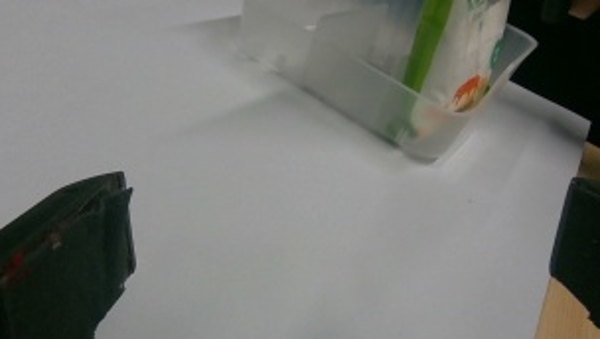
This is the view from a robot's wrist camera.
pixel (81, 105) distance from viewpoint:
27.9cm.
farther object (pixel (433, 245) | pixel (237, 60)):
Pixel (237, 60).
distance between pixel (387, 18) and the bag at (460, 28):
15.2cm.
